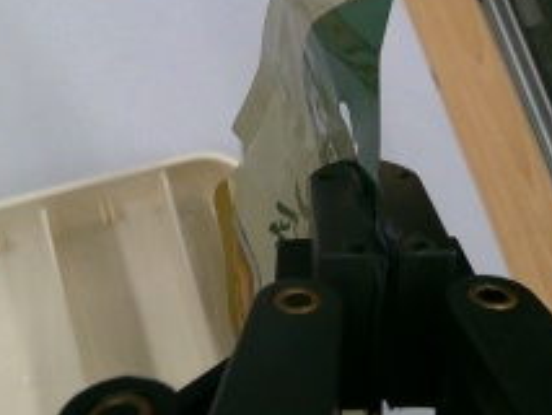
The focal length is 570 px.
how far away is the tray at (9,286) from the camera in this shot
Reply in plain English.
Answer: The camera is separated from the tray at (9,286) by 10.5 inches.
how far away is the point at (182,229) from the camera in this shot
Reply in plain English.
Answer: The camera is separated from the point at (182,229) by 11.4 inches.
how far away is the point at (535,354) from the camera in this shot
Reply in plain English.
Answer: The camera is separated from the point at (535,354) by 2.4 inches.
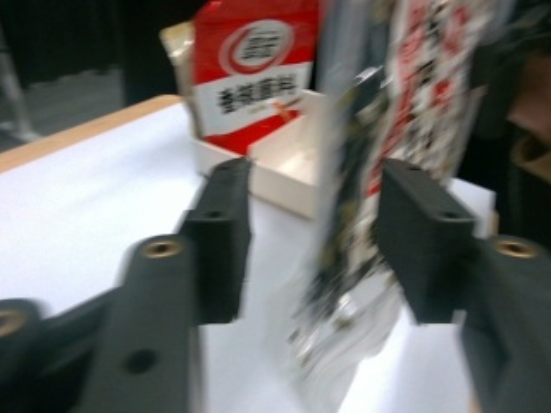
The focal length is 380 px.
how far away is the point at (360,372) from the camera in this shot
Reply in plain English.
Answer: The camera is separated from the point at (360,372) by 10.8 inches.
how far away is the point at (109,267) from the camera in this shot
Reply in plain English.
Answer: The camera is separated from the point at (109,267) by 13.0 inches.
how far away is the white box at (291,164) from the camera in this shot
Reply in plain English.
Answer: The camera is separated from the white box at (291,164) by 19.8 inches.
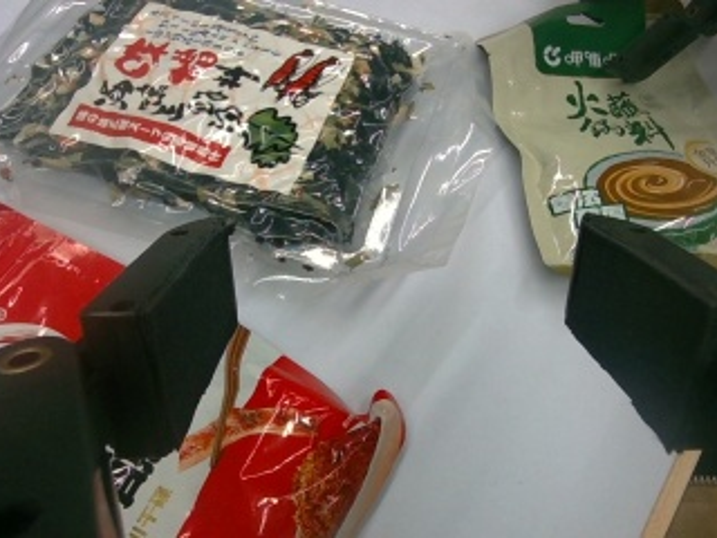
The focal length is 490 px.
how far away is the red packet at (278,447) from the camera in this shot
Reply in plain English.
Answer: The camera is separated from the red packet at (278,447) by 6.5 inches.
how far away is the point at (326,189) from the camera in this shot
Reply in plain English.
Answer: The camera is separated from the point at (326,189) by 8.6 inches.
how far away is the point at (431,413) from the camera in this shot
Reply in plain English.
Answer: The camera is separated from the point at (431,413) by 7.5 inches.
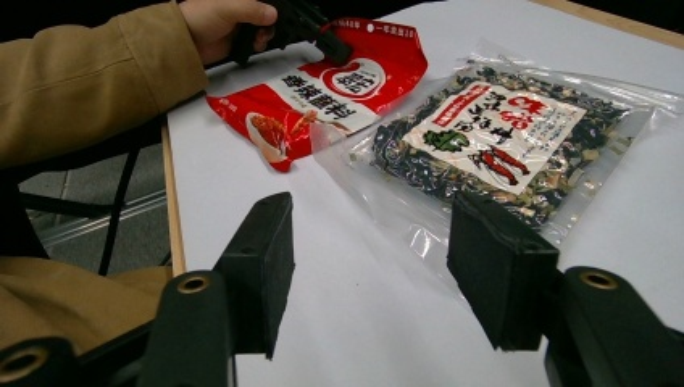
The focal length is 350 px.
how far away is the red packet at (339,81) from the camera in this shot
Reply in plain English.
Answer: The camera is separated from the red packet at (339,81) by 15.5 inches.
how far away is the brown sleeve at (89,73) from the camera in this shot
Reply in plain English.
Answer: The camera is separated from the brown sleeve at (89,73) by 13.7 inches.
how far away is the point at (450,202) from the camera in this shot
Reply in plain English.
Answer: The camera is separated from the point at (450,202) by 9.5 inches.
